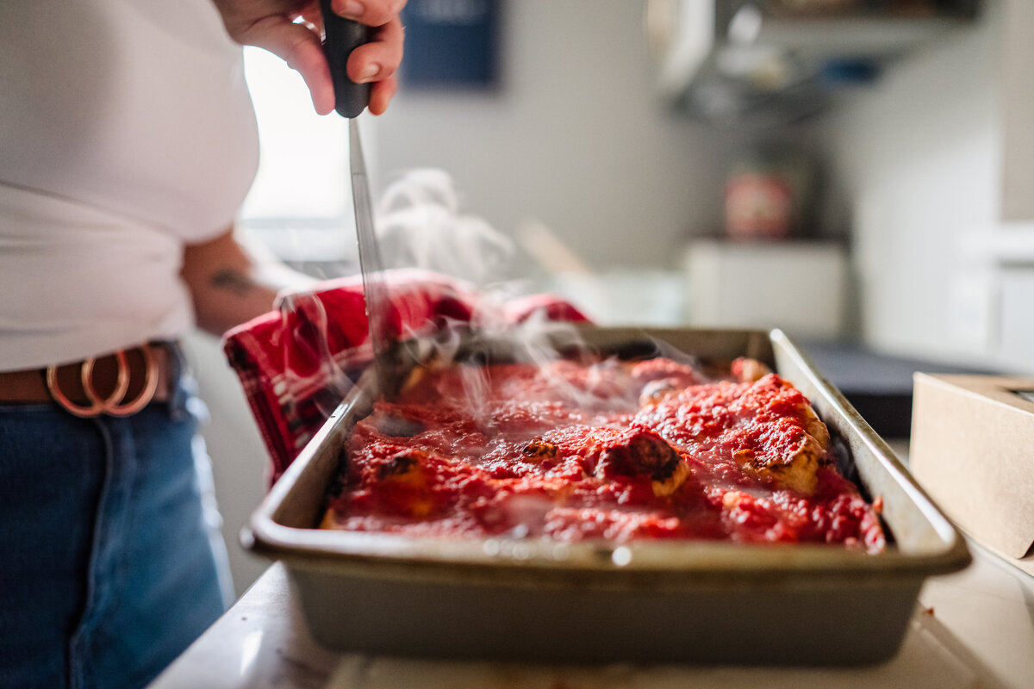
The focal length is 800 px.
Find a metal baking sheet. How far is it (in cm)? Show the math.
Pixel: (616, 575)
Edges: (254, 549), (968, 555)
Apparent span = √((968 − 254)² + (555 − 549)²) = 714 px
Physical span ≈ 26.7 cm
Distance from the camera = focal length × physical span / apparent span = 800 × 26.7 / 714 = 29.9 cm
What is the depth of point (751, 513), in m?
0.35
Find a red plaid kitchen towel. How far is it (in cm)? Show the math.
Pixel: (340, 347)
Edges: (244, 387), (548, 294)
Apparent span = √((548 − 244)² + (387 − 294)²) = 318 px
Physical span ≈ 21.0 cm
Distance from the camera = focal length × physical span / apparent span = 800 × 21.0 / 318 = 52.8 cm
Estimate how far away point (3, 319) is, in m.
0.48
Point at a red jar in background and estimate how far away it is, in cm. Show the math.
Pixel: (769, 195)
Edges: (734, 238), (801, 154)
Apparent span = √((801 − 734)² + (238 − 154)²) = 107 px
Physical span ≈ 19.2 cm
Distance from the camera = focal length × physical span / apparent span = 800 × 19.2 / 107 = 143.6 cm
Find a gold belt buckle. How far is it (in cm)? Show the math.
Pixel: (115, 394)
Edges: (52, 397), (157, 379)
Apparent span = √((157 − 52)² + (397 − 379)²) = 107 px
Physical span ≈ 7.2 cm
Distance from the camera = focal length × physical span / apparent span = 800 × 7.2 / 107 = 53.8 cm
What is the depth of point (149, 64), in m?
0.51
